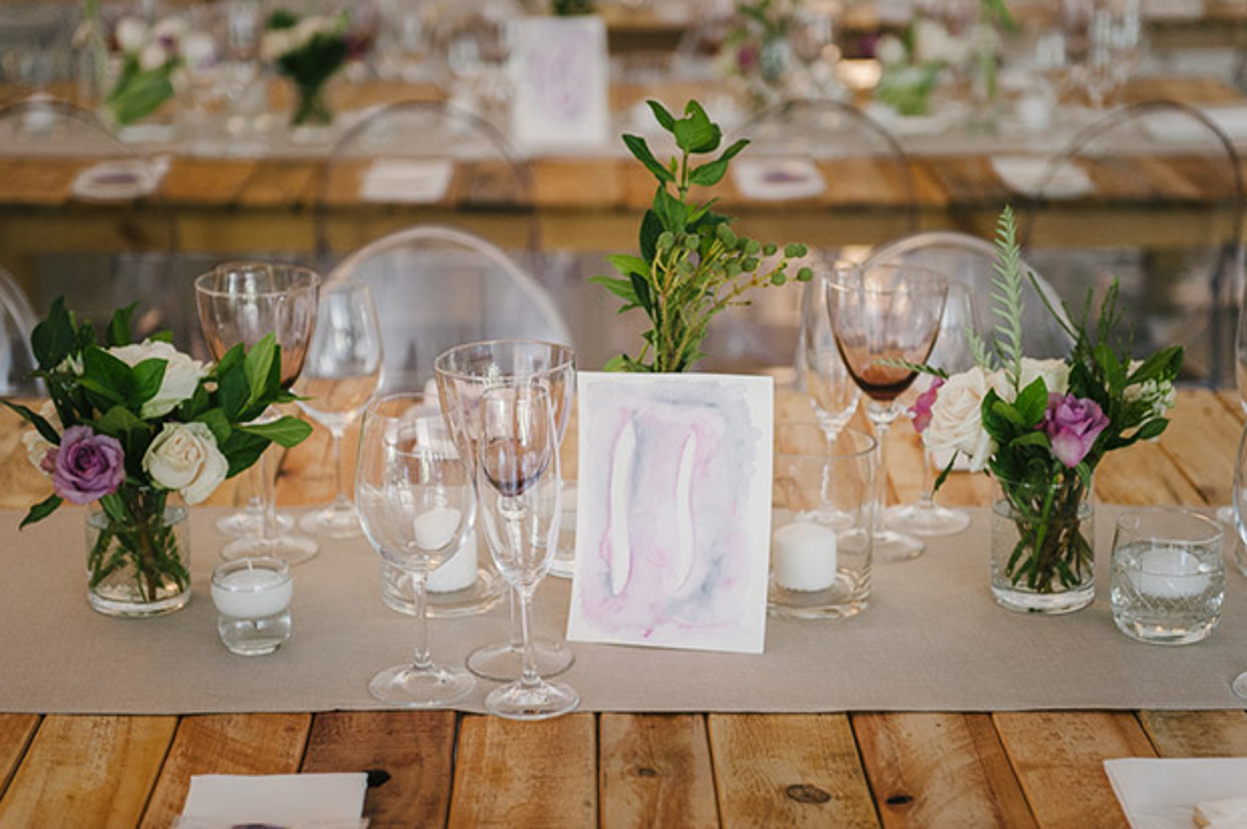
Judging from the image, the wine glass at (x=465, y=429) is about 0.2 metres long.
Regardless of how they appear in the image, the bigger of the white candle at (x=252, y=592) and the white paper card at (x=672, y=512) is the white paper card.
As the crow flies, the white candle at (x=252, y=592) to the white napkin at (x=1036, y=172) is 1.9 metres.
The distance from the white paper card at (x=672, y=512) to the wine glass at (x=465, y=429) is 0.2 metres.
